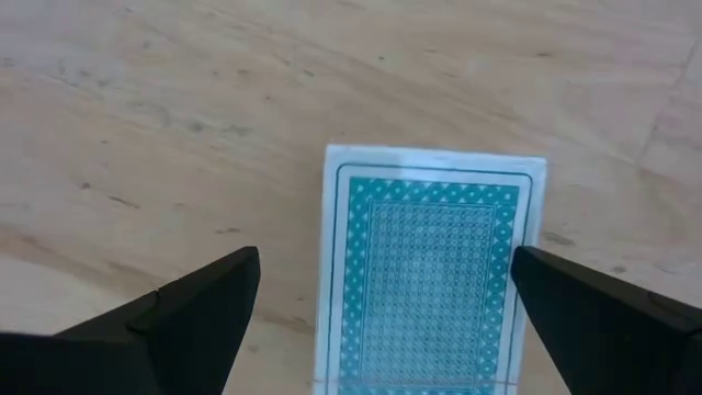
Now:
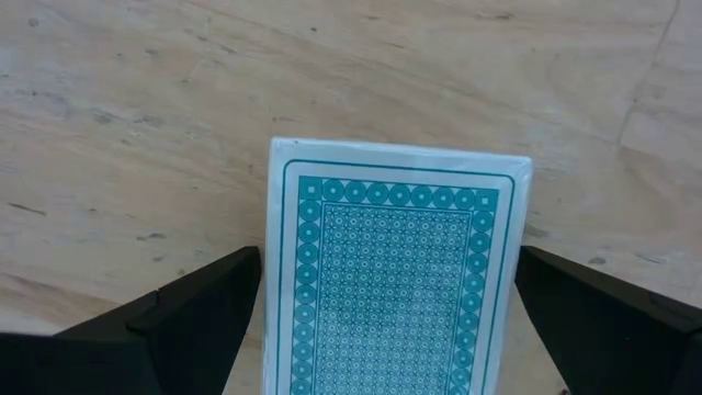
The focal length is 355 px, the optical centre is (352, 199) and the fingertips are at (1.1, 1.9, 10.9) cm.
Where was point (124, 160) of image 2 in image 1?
[211, 163]
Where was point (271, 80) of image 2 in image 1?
[341, 100]
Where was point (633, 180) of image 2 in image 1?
[651, 198]
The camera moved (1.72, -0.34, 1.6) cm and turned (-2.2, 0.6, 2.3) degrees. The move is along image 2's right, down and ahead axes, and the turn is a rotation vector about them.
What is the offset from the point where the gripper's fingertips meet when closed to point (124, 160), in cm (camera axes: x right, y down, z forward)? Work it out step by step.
Match in image 1: (211, 163)
Lens distortion: small
Corrected for the turn = (211, 163) rotated by (2.2, -0.6, -2.3) degrees = (204, 155)
Parallax in x = 204 − 124 = 80 px
Pixels from centre = 204 − 352 = -148 px
Depth = (focal length × move right − pixels from centre × move ahead) / parallax = (355 × 1.72 − (-148) × 1.6) / 80 = (610.6 − (-236.8)) / 80 = 847.4 / 80 = 10.6 cm
Right of the camera = (x − centre x) × depth / focal length = (124 − 352) × 10.6 / 355 = -6.8 cm
Down from the camera = (y − centre y) × depth / focal length = (160 − 199) × 10.6 / 355 = -1.2 cm
From the fingertips = (right, down, depth) − fingertips = (-6.8, -1.2, 10.6) − (1.1, 1.9, 10.9) = (-7.9, -3.1, -0.3) cm
Between the fingers? no
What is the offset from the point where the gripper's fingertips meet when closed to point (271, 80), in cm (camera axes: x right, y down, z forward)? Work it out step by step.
Match in image 1: (341, 100)
Lens distortion: small
Corrected for the turn = (341, 100) rotated by (2.2, -0.6, -2.3) degrees = (333, 86)
Parallax in x = 333 − 271 = 62 px
Pixels from centre = 333 − 352 = -19 px
Depth = (focal length × move right − pixels from centre × move ahead) / parallax = (355 × 1.72 − (-19) × 1.6) / 62 = (610.6 − (-30.4)) / 62 = 641 / 62 = 10.3 cm
Right of the camera = (x − centre x) × depth / focal length = (271 − 352) × 10.3 / 355 = -2.4 cm
Down from the camera = (y − centre y) × depth / focal length = (80 − 199) × 10.3 / 355 = -3.5 cm
From the fingertips = (right, down, depth) − fingertips = (-2.4, -3.5, 10.3) − (1.1, 1.9, 10.9) = (-3.5, -5.4, -0.6) cm
Between the fingers? no
